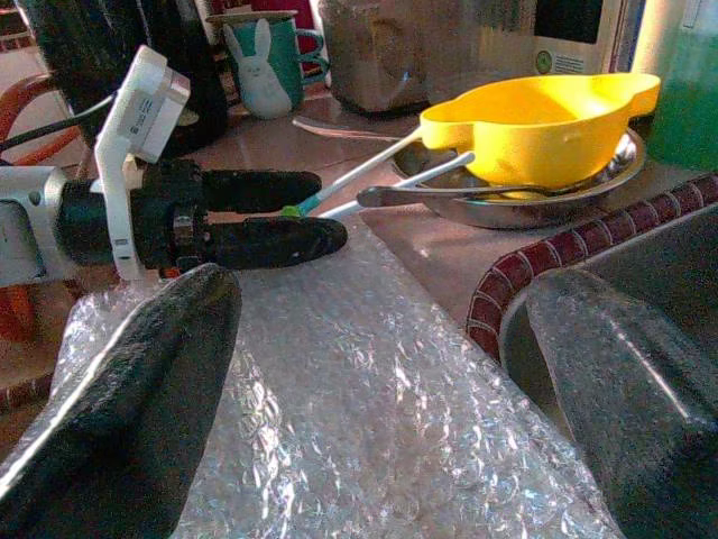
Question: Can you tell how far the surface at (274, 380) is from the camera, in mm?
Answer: 183 millimeters

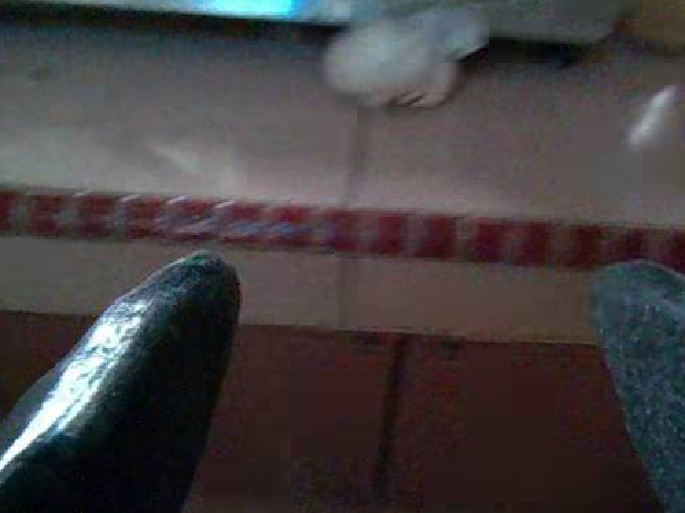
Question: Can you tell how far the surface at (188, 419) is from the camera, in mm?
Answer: 77 millimeters

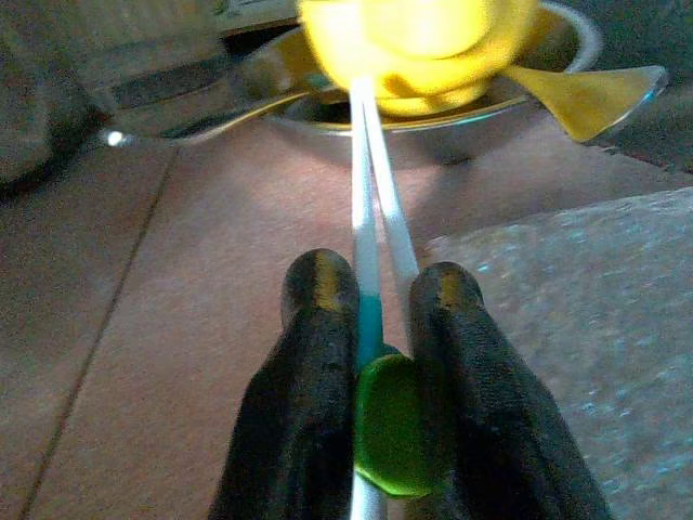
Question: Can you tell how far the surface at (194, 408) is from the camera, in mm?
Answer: 119 millimeters

